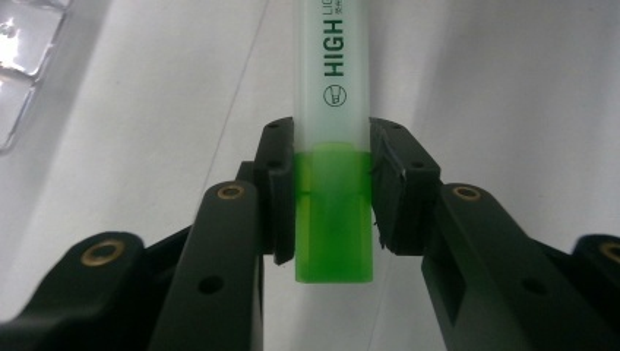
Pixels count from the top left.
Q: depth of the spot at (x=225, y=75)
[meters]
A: roughly 0.161 m
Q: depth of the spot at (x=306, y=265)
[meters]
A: roughly 0.088 m
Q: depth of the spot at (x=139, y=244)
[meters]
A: roughly 0.063 m
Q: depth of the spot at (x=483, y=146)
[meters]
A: roughly 0.147 m
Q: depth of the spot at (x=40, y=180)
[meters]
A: roughly 0.160 m
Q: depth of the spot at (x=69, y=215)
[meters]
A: roughly 0.156 m
